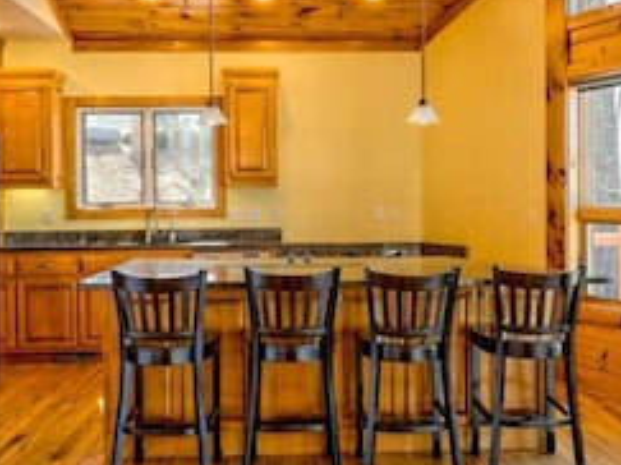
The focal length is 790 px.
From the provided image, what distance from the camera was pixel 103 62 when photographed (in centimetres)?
694

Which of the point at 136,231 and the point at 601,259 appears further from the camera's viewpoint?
the point at 136,231

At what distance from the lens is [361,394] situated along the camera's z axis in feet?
13.0

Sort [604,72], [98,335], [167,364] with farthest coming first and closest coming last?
[98,335] > [604,72] > [167,364]

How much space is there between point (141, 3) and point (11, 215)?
2.15 metres

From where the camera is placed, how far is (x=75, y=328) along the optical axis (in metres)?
6.18

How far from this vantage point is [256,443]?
3.83 m

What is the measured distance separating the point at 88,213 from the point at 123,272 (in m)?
3.53

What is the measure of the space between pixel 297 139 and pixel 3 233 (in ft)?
8.65

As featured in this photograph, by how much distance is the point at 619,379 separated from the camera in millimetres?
4709

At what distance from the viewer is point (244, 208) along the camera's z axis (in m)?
7.08

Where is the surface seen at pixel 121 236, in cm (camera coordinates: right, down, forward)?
(-160, 3, 679)

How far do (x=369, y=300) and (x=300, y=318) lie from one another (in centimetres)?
42

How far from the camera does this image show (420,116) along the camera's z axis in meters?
4.26

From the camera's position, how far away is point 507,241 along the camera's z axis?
565cm

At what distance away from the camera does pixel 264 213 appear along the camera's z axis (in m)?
7.08

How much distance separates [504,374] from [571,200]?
1.70m

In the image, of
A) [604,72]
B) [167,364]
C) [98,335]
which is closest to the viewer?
[167,364]

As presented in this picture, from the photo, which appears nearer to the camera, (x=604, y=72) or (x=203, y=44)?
(x=604, y=72)

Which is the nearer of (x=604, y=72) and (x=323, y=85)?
(x=604, y=72)

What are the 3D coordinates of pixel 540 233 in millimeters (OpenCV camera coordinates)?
(1553, 6, 5229)

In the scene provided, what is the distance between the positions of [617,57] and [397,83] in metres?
2.70

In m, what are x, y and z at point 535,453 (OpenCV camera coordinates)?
(1.13, 1.10, 3.92)
